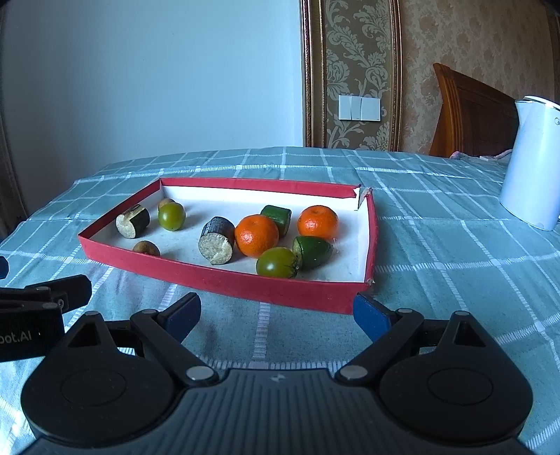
Prompt: What's the distance to the spot at pixel (294,104) from the camera position? [inches]
Response: 33.5 inches.

Prompt: Distance of the spot at pixel (274,299) relative to the spot at pixel (445,154)? [inches]
Response: 44.1 inches.

Prompt: Give me the range from the camera to the spot at pixel (445,154). [inches]
Response: 37.2 inches.

Prompt: Of the spot at pixel (369,179) and the spot at pixel (205,67), which one is farther from the camera?
Response: The spot at pixel (205,67).

Prompt: is the camera less than 10 inches away from the spot at pixel (406,163)
Yes or no?
Response: No.

Prompt: how much deeper in the frame is the spot at pixel (373,134) than the spot at pixel (274,299)
[inches]
Response: 27.5 inches.

Prompt: Estimate the true distance between the spot at pixel (373,134) and the spot at pixel (294,104). [inches]
Response: 12.7 inches.

